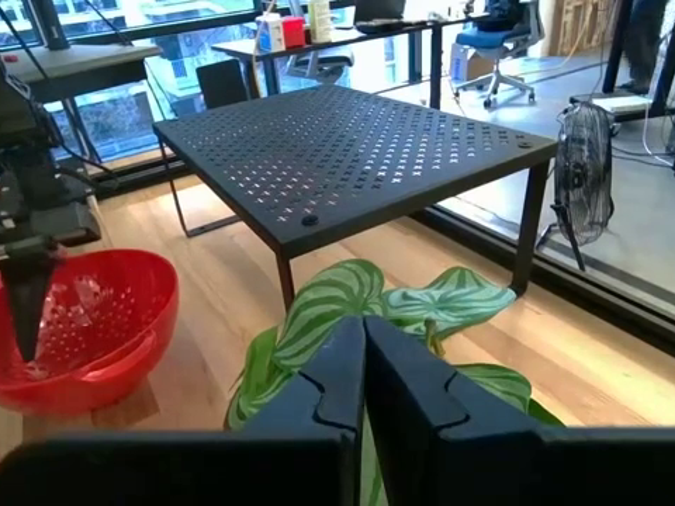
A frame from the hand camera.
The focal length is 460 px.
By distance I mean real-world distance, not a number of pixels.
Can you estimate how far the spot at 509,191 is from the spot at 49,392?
approximately 2.48 m
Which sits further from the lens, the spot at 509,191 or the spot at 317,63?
the spot at 317,63
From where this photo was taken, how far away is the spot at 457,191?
approximately 0.28 m
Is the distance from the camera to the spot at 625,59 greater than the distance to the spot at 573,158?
yep
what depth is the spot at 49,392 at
approximately 0.25 m
